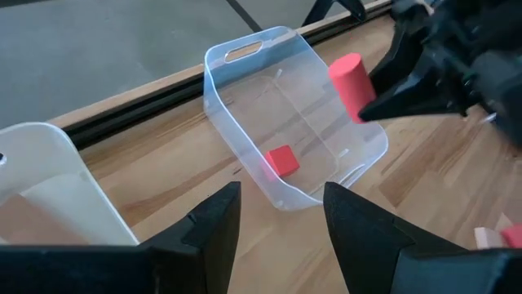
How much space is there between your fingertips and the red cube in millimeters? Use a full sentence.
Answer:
From the end effector fingertips to the red cube it is 191 millimetres.
